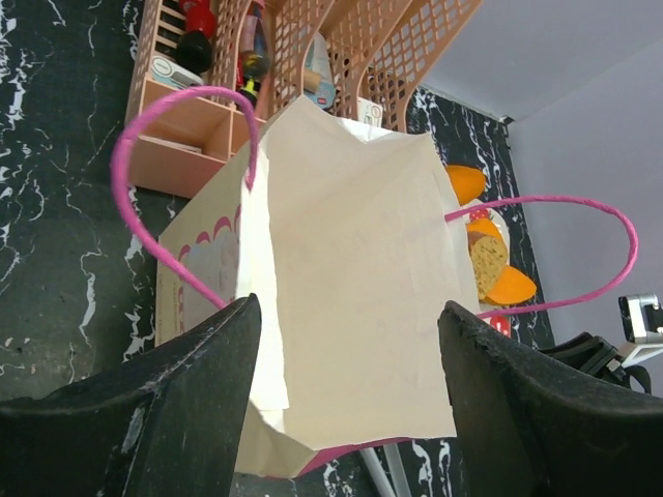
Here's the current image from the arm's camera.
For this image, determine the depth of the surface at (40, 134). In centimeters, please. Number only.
42.8
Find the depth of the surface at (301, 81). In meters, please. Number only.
0.530
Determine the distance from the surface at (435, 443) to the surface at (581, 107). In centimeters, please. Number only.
71.2
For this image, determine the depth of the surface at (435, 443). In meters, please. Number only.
0.574
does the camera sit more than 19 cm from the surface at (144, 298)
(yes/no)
Yes
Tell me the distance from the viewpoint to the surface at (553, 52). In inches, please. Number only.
30.8
